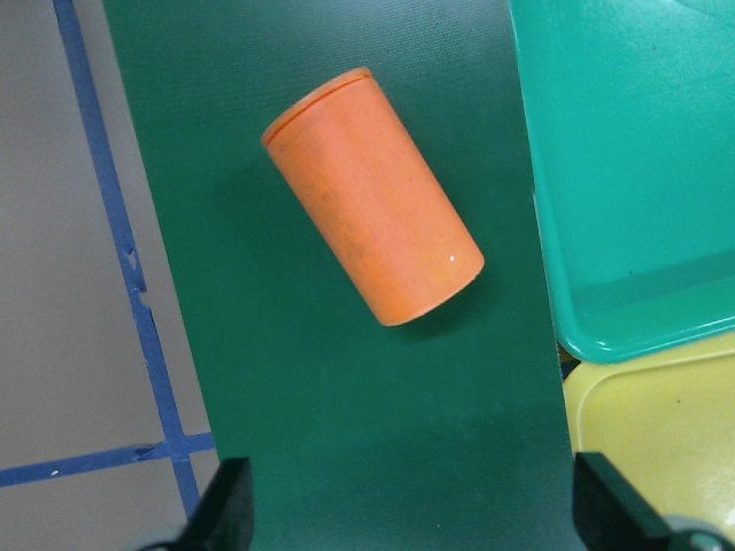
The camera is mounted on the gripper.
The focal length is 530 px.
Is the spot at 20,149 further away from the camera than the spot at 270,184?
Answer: Yes
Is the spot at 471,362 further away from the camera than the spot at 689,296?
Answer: No
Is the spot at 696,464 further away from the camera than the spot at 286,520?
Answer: Yes
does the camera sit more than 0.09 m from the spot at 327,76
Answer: Yes
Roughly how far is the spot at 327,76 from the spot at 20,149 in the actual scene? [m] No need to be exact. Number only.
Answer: 0.17
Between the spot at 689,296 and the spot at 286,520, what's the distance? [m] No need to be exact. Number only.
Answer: 0.23
